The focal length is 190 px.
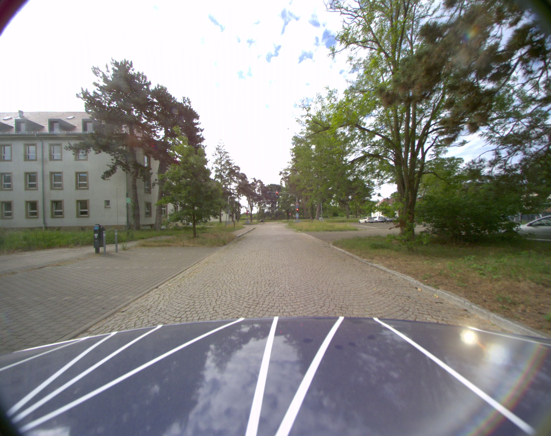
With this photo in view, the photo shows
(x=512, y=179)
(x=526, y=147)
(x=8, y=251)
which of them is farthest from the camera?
(x=8, y=251)

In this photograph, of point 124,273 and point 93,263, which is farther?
point 93,263

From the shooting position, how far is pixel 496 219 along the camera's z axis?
7326 mm

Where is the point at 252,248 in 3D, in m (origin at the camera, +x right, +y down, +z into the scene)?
(-1.38, 1.62, 11.23)

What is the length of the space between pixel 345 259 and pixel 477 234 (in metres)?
5.37

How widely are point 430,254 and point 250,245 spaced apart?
8.83m

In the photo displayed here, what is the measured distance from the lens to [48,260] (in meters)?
8.11

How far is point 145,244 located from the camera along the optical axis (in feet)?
38.4

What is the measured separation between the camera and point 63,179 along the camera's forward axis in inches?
928

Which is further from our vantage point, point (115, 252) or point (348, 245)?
point (115, 252)

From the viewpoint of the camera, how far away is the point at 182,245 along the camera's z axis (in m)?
11.7

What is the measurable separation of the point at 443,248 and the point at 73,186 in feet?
118

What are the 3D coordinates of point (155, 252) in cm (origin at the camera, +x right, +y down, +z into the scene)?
(-651, 173, 1041)

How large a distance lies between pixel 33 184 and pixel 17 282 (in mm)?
29486

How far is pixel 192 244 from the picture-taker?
1225 cm

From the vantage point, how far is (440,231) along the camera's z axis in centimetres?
865

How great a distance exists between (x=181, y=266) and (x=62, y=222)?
27772 mm

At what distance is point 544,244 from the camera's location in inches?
304

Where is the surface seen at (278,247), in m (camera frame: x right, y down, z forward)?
(0.10, 1.55, 11.02)

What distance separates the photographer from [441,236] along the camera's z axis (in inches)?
346

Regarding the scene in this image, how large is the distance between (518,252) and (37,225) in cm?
4151

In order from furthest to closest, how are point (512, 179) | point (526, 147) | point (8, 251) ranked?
point (8, 251) → point (512, 179) → point (526, 147)
